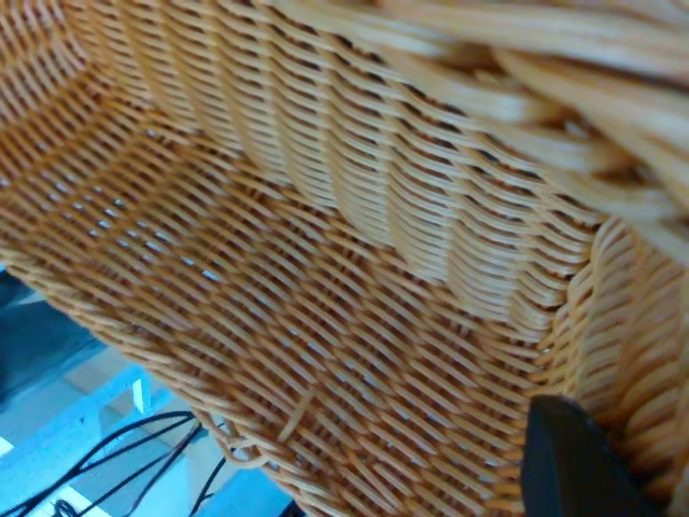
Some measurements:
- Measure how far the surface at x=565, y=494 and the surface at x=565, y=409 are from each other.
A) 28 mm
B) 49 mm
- A) 28 mm
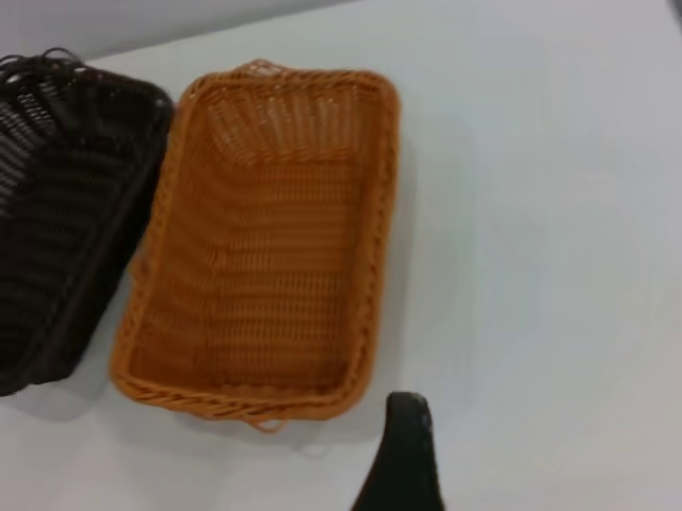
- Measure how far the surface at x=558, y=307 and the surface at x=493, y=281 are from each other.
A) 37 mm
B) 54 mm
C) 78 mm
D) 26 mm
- B) 54 mm
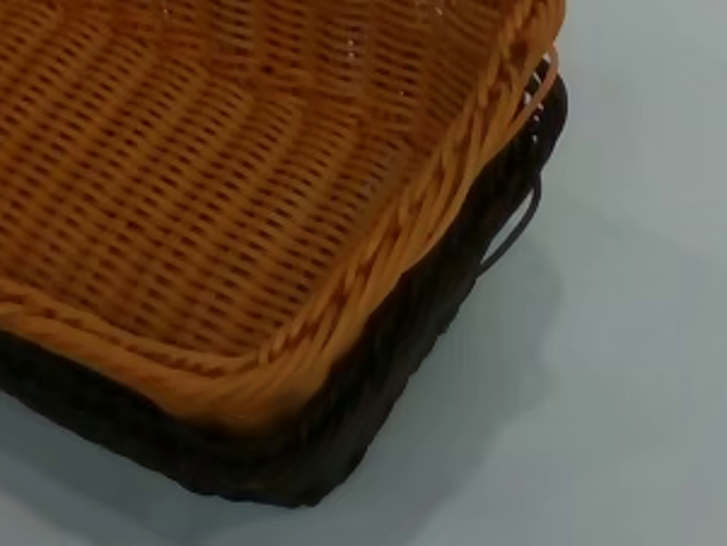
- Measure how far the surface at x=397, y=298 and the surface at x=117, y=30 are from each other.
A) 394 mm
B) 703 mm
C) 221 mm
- C) 221 mm
